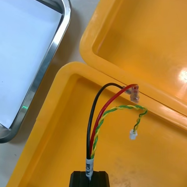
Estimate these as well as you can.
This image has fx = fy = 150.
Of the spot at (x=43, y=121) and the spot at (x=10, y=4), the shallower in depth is the spot at (x=43, y=121).
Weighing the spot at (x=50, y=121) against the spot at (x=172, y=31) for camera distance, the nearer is the spot at (x=50, y=121).
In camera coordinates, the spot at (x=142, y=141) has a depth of 265 millimeters.
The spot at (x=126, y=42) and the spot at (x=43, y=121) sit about 172 millimeters from each other.
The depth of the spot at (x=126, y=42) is 248 millimeters.
